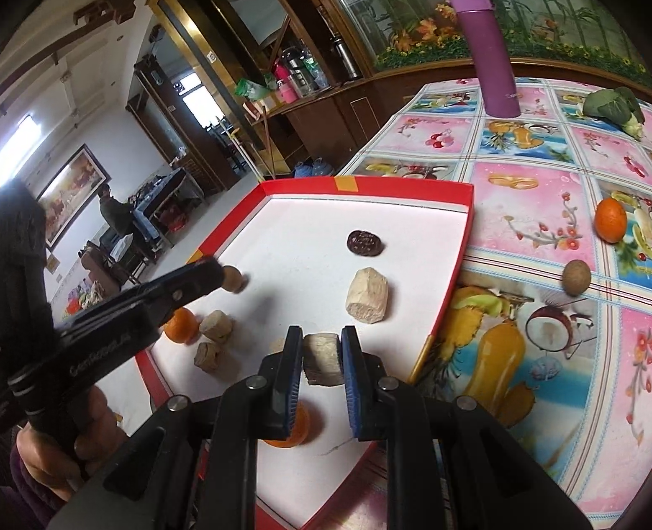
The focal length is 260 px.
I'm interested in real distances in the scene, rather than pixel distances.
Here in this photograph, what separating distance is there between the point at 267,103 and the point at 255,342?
189.2cm

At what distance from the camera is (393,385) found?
0.076 meters

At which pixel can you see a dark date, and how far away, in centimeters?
(365, 243), 19.2 centimeters

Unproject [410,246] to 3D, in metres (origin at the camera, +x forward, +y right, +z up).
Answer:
(0.190, 0.065, 0.014)

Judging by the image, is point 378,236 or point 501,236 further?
point 378,236

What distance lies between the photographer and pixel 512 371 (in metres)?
0.104

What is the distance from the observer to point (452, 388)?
11.6 cm

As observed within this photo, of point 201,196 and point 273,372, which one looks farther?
point 201,196

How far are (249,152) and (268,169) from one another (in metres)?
0.257

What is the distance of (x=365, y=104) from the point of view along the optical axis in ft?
4.061

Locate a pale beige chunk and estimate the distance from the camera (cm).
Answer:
[320,358], 11.6 cm

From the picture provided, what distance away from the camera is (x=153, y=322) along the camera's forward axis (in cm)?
9.1

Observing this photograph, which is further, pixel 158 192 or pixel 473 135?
pixel 158 192

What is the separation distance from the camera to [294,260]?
9.13 inches

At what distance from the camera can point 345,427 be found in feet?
0.405

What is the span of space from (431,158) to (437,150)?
2.2 cm

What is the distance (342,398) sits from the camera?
13.6cm

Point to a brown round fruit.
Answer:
[576,277]

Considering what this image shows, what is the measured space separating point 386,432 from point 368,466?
7.1 centimetres

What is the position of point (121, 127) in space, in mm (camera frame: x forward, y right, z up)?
(3076, -3709, 2562)

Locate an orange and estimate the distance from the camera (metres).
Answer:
(180, 325), 0.204 metres
